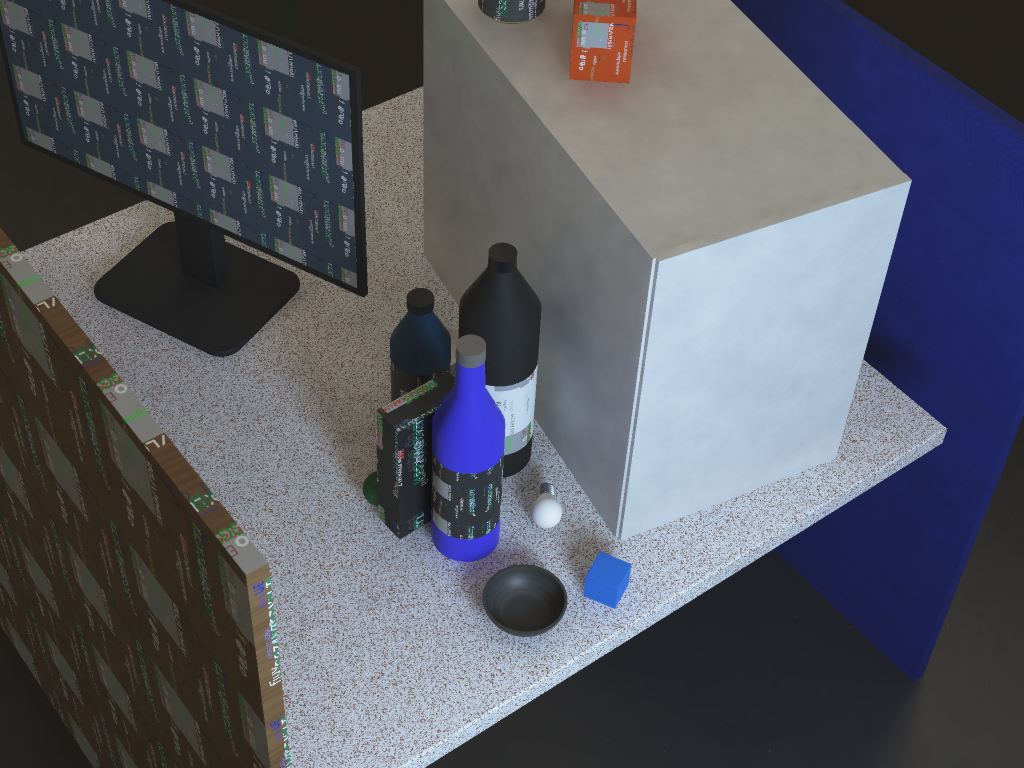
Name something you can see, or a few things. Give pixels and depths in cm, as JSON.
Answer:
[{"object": "box", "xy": [408, 455], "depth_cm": 177.5}, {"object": "bottle", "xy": [509, 346], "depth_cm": 177.7}]

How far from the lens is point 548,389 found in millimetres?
1928

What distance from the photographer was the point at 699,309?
1651 mm

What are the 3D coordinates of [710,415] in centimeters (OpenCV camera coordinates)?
(21.1, 3.4, 178.9)

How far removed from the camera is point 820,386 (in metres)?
1.850

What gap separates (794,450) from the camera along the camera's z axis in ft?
6.293

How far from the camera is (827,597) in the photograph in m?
2.636

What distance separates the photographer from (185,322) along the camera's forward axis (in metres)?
2.074

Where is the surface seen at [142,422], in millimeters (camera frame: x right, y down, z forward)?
(-305, 32, 1385)

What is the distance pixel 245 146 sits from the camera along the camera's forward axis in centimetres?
188.9

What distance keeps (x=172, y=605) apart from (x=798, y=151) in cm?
75.8

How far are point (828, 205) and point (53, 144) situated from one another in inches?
39.11

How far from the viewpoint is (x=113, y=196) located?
3.234 m

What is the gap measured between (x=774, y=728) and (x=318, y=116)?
1.203 m

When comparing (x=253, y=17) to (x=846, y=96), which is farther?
(x=253, y=17)

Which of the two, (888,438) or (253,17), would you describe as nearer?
(888,438)

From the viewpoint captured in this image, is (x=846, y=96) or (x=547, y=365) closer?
(x=547, y=365)

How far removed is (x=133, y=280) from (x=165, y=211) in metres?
0.147
